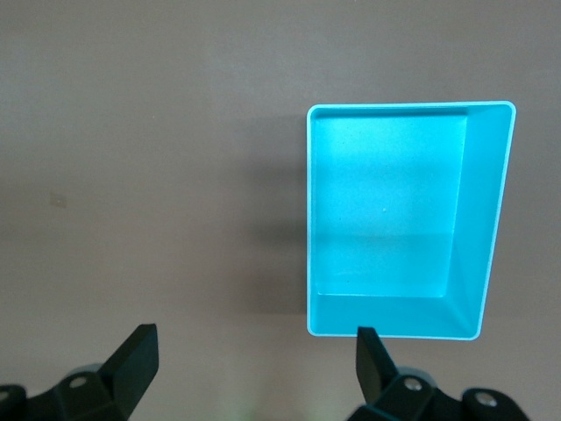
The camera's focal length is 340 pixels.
Q: From where this photo was taken, how far away is the box located at [400, 220]?
(A) 53.3 cm
(B) 28.6 cm
(C) 15.4 cm
(D) 99.0 cm
A: (A) 53.3 cm
Q: Figure out the depth difference between the surface at [73, 364] and the closer surface at [396, 66]
(A) 9.8 cm
(B) 19.5 cm
A: (B) 19.5 cm
Q: Given the surface at [334, 14] and the surface at [186, 196], return the one farther from the camera.
(A) the surface at [186, 196]
(B) the surface at [334, 14]
A: (A) the surface at [186, 196]
Q: What's the length of the vector from the surface at [186, 196] to the box located at [400, 220]?
(A) 34.4 cm
(B) 22.8 cm
A: (A) 34.4 cm
Q: Check which of the surface at [223, 110] and the surface at [492, 127] is farther from the camera.
(A) the surface at [223, 110]
(B) the surface at [492, 127]
A: (A) the surface at [223, 110]
Q: What's the distance to the surface at [502, 281] from the camera position?
(A) 85.8 cm
(B) 134.6 cm
(C) 54.7 cm
(D) 34.9 cm
A: (C) 54.7 cm
Q: Estimate the distance that separates the surface at [73, 364] and the surface at [492, 127].
(A) 49.8 cm
(B) 83.3 cm
A: (B) 83.3 cm
